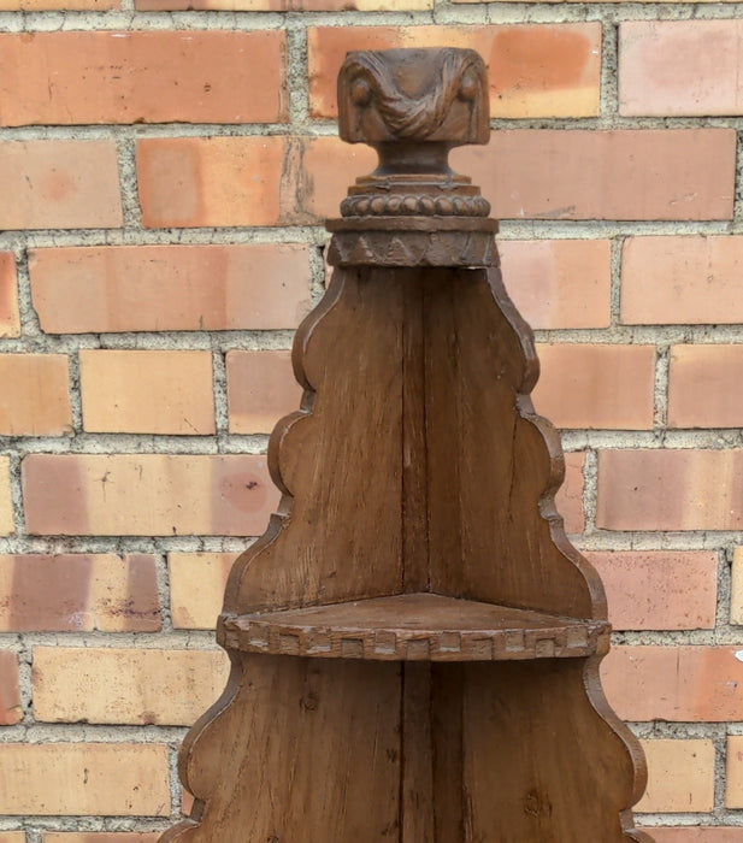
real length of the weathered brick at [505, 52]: 0.27 m
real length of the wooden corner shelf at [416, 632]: 0.30 m
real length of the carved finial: 0.17 m
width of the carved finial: 0.11 m
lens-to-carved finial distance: 1.36 m
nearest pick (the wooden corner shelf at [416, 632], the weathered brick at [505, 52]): the wooden corner shelf
